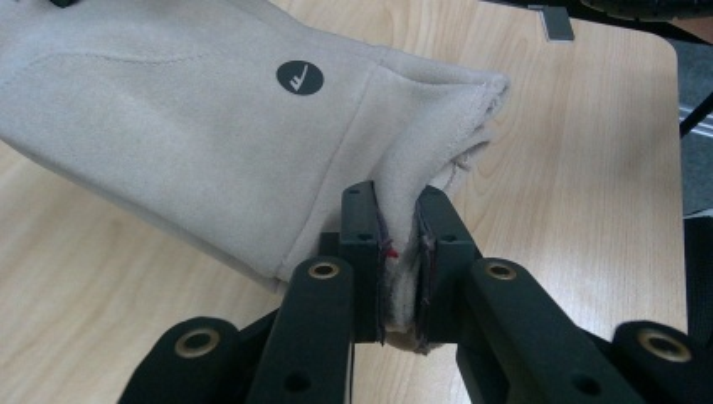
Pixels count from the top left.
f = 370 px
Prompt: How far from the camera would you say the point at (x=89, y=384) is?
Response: 7.8 inches or so.

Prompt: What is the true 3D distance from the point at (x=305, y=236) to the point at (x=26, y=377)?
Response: Straight line: 8.5 inches.

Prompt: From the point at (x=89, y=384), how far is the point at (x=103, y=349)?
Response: ~0.7 inches

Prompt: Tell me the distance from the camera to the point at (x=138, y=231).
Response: Estimated at 9.6 inches.

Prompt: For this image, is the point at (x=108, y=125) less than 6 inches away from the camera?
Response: Yes

